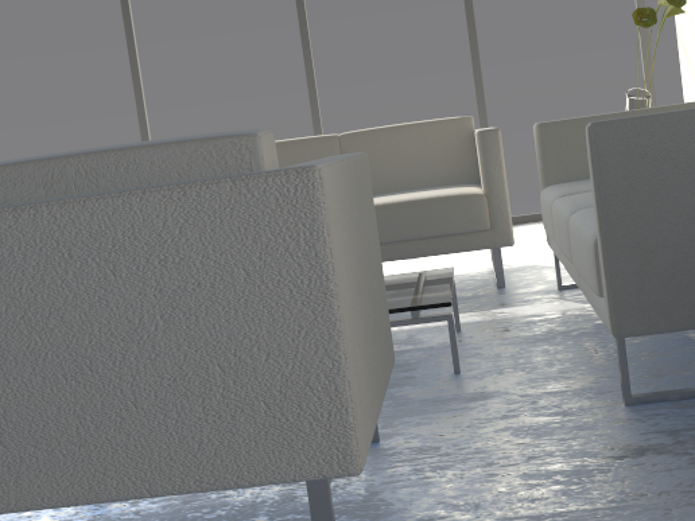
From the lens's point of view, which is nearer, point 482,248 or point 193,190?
point 193,190

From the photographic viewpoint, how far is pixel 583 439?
2.27 m

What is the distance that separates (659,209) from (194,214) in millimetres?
1097

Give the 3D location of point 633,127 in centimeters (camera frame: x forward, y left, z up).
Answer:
(235, -57, 26)

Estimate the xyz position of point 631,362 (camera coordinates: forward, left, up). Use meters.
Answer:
(2.87, -0.68, -0.25)

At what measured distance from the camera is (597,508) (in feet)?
6.13

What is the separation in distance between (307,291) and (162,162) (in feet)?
0.94

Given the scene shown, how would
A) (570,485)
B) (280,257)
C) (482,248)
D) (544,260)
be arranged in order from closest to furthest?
1. (280,257)
2. (570,485)
3. (482,248)
4. (544,260)

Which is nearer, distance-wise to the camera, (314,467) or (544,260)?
(314,467)

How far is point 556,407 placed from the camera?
100 inches

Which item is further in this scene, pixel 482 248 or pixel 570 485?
pixel 482 248

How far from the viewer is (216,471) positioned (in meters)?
1.69

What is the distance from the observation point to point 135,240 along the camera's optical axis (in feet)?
5.45

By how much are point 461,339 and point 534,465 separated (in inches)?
53.1

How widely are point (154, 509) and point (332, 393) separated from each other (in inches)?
27.2

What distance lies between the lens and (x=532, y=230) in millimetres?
6459

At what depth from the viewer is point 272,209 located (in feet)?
5.38

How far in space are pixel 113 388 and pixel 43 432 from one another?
0.12 meters

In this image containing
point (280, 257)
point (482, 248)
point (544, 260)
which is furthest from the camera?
point (544, 260)

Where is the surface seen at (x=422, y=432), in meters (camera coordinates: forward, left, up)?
(2.49, -0.16, -0.36)

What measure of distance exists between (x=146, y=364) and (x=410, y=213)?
280 centimetres

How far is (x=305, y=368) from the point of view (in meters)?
1.66

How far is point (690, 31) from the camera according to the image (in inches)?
213
